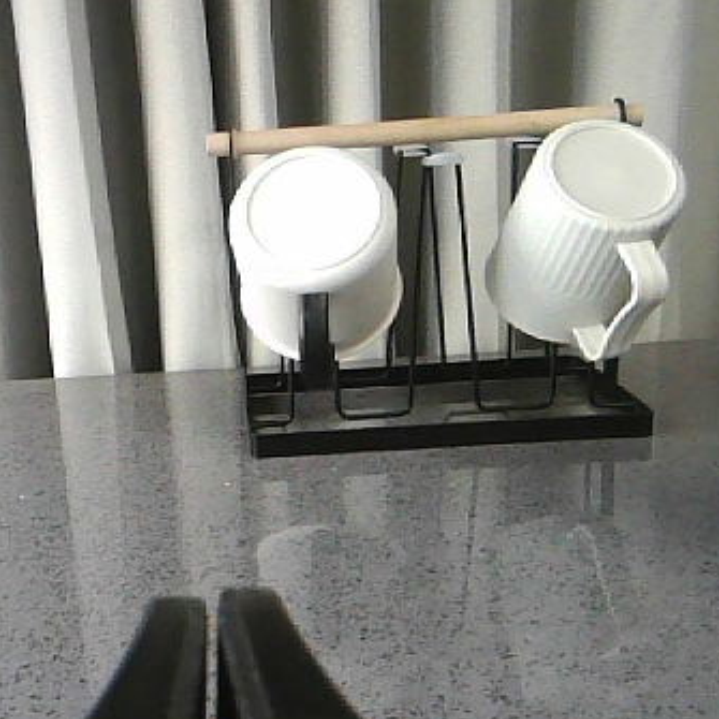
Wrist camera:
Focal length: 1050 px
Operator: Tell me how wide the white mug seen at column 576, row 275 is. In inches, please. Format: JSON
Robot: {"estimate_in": 3.3}
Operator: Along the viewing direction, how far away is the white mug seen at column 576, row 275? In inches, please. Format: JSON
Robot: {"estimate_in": 21.6}
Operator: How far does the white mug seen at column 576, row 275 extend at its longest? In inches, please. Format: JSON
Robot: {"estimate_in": 4.7}
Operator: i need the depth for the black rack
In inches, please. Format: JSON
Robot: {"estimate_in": 26.1}
